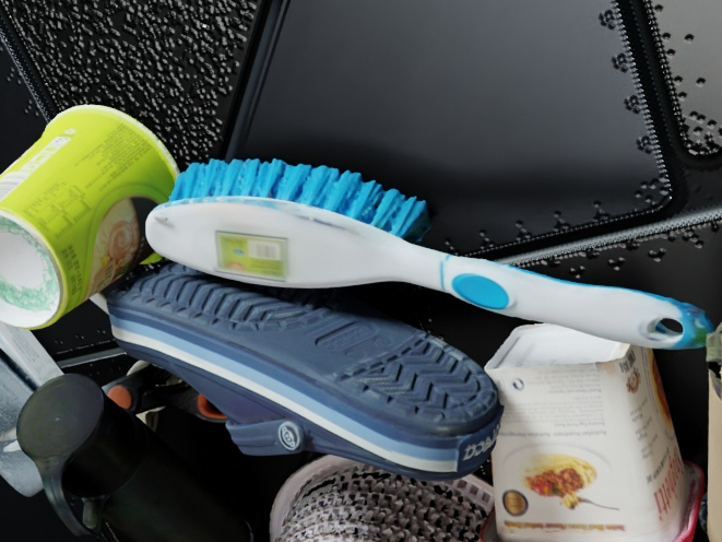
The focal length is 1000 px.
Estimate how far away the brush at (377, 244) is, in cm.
54.0
